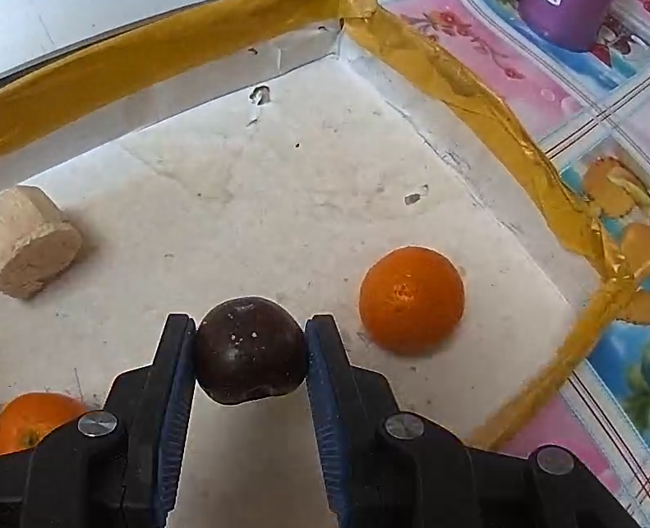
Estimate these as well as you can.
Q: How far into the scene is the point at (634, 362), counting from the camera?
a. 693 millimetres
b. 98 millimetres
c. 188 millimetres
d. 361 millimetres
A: c
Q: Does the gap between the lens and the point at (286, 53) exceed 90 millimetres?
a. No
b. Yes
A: b
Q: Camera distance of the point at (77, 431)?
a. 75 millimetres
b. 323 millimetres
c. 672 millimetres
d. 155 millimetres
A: a
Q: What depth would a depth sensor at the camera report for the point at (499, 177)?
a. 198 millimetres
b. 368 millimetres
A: a
